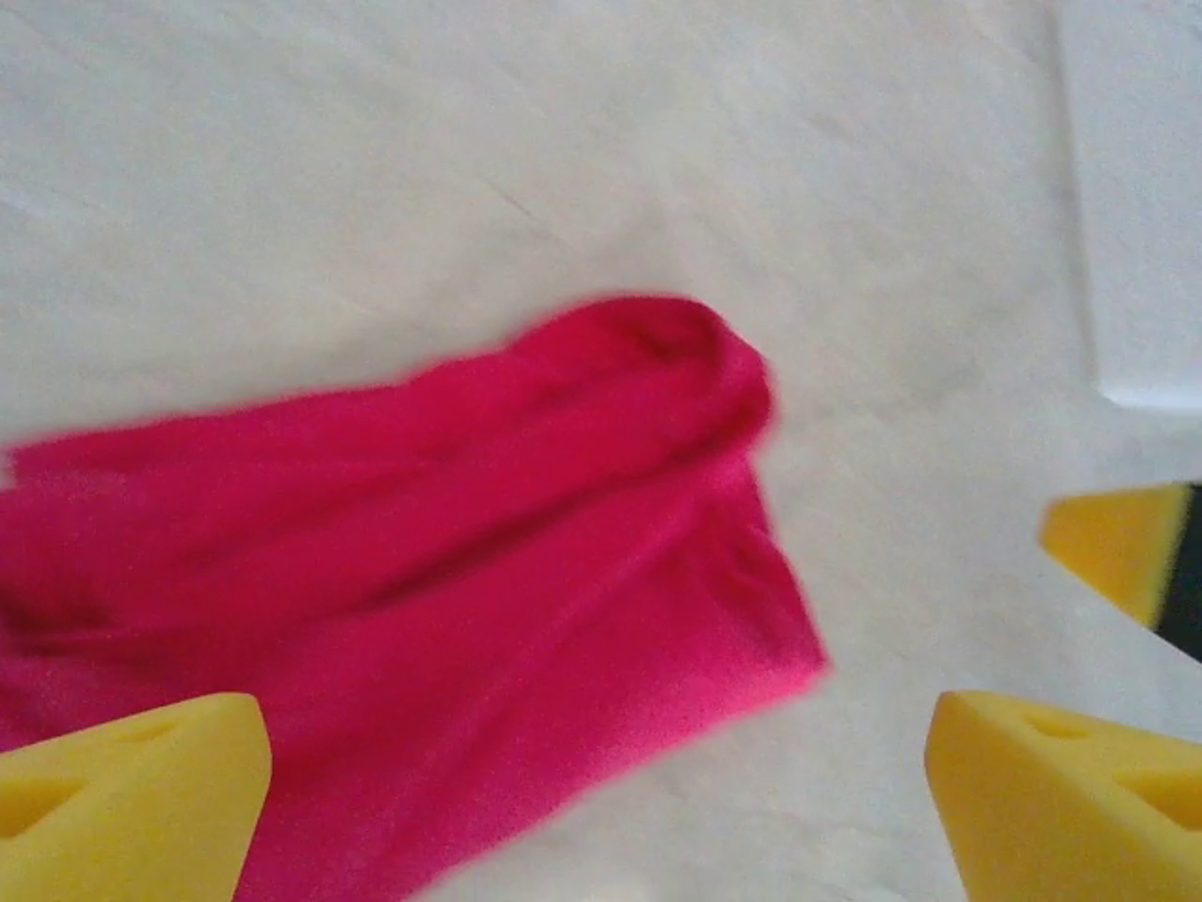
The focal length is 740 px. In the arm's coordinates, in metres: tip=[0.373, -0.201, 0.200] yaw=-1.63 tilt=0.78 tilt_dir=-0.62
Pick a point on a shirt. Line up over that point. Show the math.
Shirt: pixel (414, 564)
Where the gripper would land: (371, 652)
Error right in the image ≈ 0.013 m
Error up in the image ≈ 0.026 m
Image right, in the arm's axes = (cos(yaw), sin(yaw)) = (cos(-1.63), sin(-1.63)) = (-0.059, -0.998)
Image up, in the arm's axes = (-sin(yaw), cos(yaw)) = (0.998, -0.059)
Move = error right × image right + error up × image up = 0.013 × (-0.059, -0.998) + 0.026 × (0.998, -0.059) = (0.025, -0.015) m
Goal = tip + move = (0.373, -0.201) + (0.025, -0.015) = (0.398, -0.216) m
Distance to move = √(0.025² + (-0.015)²) = 0.029 m
Lined up to begin with (within 0.02 m)? 0.029 ≥ 0.02, so no
